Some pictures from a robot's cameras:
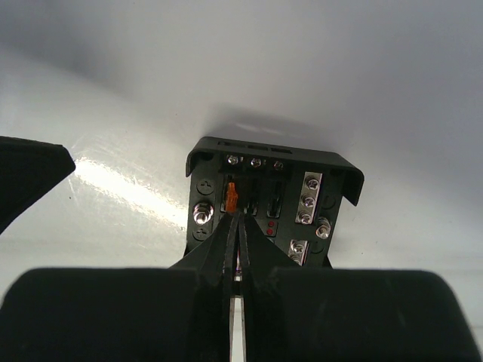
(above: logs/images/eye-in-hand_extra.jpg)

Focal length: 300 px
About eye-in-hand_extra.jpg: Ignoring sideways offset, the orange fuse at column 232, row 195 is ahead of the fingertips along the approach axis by 1.4 centimeters.
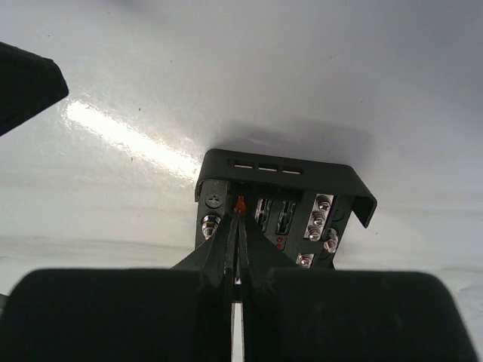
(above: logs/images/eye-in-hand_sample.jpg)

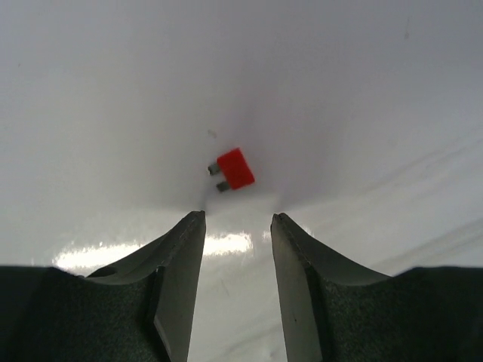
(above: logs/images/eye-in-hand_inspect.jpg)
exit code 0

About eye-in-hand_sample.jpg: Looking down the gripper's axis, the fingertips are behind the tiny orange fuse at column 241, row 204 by 0.6 centimeters.
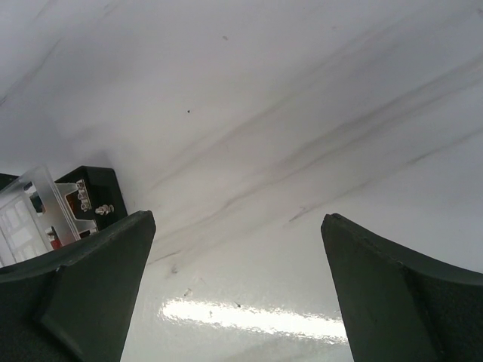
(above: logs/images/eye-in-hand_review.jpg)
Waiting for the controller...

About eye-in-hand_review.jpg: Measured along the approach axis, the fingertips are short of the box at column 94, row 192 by 8.5 centimeters.
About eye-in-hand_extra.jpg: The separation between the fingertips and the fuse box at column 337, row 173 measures 6.2 centimeters.
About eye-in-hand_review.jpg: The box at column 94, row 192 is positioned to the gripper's left.
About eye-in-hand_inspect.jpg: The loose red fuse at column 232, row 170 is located 2.4 centimeters from the end effector's fingertips.
